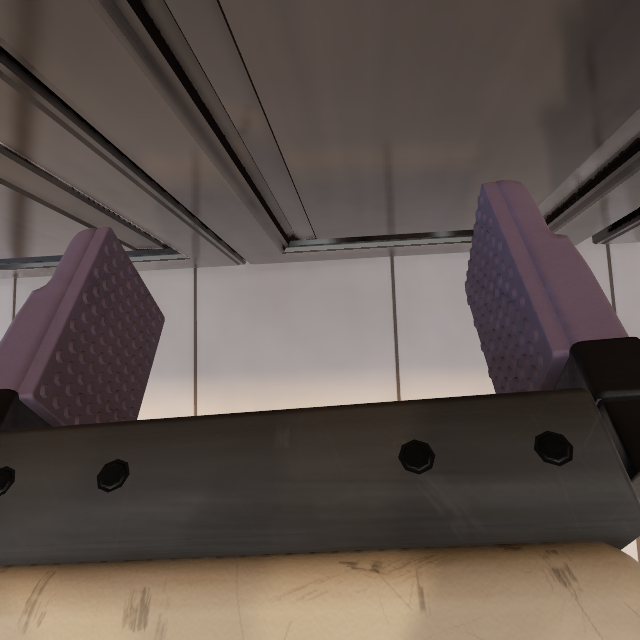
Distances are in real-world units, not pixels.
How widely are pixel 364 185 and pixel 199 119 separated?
0.437 feet

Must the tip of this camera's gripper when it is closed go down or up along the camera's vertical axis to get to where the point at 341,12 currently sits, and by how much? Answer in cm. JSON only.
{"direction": "up", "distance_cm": 10.0}

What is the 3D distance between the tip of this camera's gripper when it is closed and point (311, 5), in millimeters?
109

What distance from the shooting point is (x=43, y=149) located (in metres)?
0.270

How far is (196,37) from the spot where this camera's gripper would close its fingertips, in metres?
0.130

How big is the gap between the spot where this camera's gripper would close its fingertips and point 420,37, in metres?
0.126

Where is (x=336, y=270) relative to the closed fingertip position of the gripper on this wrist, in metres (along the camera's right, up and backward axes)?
(0.029, 0.053, -0.523)

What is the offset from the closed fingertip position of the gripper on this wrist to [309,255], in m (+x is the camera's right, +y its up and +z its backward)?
(-0.007, 0.059, -0.409)

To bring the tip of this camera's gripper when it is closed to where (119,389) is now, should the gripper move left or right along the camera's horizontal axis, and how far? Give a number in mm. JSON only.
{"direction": "left", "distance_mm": 46}

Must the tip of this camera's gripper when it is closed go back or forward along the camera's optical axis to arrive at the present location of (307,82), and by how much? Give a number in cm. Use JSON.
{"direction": "forward", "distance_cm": 8.7}

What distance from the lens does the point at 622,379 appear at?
7.1cm

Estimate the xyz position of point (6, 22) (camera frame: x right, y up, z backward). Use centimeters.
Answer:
(-11.9, 11.3, -17.4)

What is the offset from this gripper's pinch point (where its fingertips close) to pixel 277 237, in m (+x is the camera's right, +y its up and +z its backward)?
(-0.039, 0.069, -0.346)

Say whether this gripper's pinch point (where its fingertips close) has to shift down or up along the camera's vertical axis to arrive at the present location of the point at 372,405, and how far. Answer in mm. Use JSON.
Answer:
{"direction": "down", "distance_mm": 30}

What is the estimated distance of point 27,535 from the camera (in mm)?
62

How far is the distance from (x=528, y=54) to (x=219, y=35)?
134mm

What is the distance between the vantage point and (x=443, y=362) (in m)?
0.624

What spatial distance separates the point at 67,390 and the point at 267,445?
0.055 meters

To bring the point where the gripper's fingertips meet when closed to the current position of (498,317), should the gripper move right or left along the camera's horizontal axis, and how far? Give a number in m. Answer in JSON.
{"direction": "right", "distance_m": 0.046}

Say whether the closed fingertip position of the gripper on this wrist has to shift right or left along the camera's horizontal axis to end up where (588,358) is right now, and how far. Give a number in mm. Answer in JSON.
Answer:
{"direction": "right", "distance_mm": 49}
